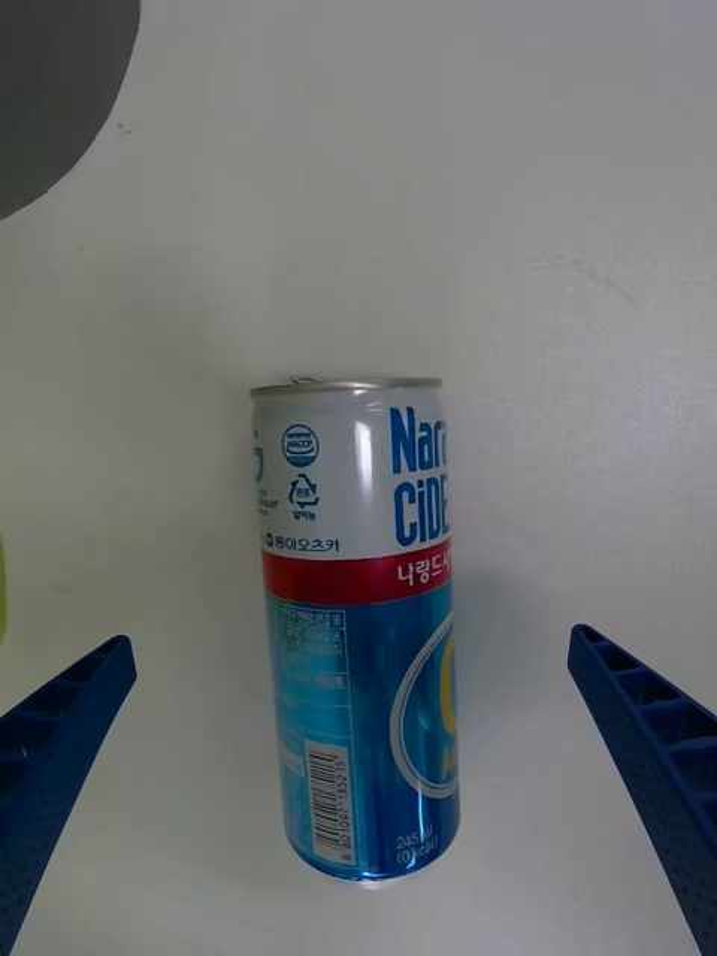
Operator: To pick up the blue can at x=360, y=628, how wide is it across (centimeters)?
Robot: about 4.9 centimeters
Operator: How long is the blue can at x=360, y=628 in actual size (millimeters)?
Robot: about 128 millimeters
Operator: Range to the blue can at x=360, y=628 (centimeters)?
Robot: about 14.1 centimeters
